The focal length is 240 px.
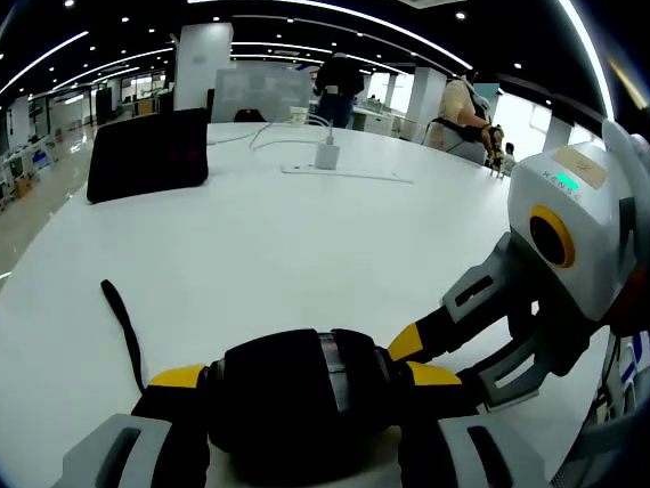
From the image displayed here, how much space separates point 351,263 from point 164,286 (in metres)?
0.196

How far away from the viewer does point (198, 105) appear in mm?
3899

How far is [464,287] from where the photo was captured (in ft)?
0.425

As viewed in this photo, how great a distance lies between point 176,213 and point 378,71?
23.723 ft

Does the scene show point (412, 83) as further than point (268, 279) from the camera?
Yes

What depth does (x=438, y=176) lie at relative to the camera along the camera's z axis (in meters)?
0.685

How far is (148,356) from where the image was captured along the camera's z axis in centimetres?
13.4

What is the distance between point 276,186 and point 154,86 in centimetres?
592.7

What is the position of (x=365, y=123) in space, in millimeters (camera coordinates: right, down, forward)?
(643, -1866, 3380)

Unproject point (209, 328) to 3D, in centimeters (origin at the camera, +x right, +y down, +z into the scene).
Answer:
(-9.3, 6.8, 17.0)

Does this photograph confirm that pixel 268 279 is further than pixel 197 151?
No

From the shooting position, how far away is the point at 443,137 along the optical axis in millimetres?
1356

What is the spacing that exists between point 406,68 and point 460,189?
668.1 centimetres

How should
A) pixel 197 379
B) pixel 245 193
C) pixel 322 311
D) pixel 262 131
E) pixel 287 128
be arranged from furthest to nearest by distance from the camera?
1. pixel 287 128
2. pixel 262 131
3. pixel 245 193
4. pixel 322 311
5. pixel 197 379

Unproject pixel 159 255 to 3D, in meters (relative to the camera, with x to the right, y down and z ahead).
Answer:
(-0.182, 0.011, 0.221)

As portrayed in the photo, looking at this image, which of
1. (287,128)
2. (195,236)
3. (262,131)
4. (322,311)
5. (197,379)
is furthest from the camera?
(287,128)

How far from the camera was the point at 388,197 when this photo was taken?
1.438ft

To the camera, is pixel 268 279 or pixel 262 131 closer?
pixel 268 279

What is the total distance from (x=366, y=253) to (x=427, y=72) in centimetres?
640.7

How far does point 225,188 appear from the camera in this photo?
1.196 feet

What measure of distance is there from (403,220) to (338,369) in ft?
1.090

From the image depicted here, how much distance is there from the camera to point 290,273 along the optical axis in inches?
9.35

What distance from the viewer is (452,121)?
4.185ft
